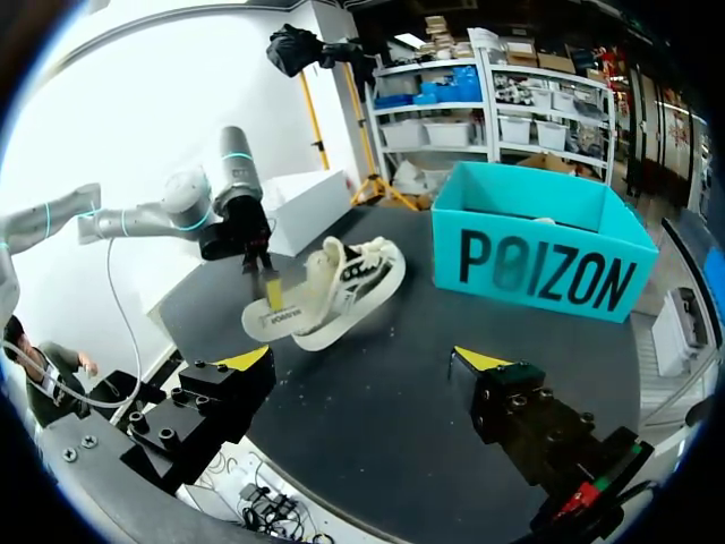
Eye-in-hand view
<question>Report the depth value at pixel (424, 460). (in m) No need to be exact.</question>
<answer>0.2</answer>
<question>Check which of pixel (180, 339) and pixel (262, 168) is farther from the camera.</question>
<answer>pixel (262, 168)</answer>
<question>Which is farther from the spot the photo was taken from, pixel (246, 107) or pixel (274, 118)?</question>
<answer>pixel (274, 118)</answer>
<question>Quick one: pixel (351, 178) nearer the lens than pixel (539, 118)?</question>
<answer>No.</answer>
<question>Estimate the true distance between pixel (539, 118) and pixel (424, 460). (in m) No need to be exact.</question>
<answer>2.4</answer>
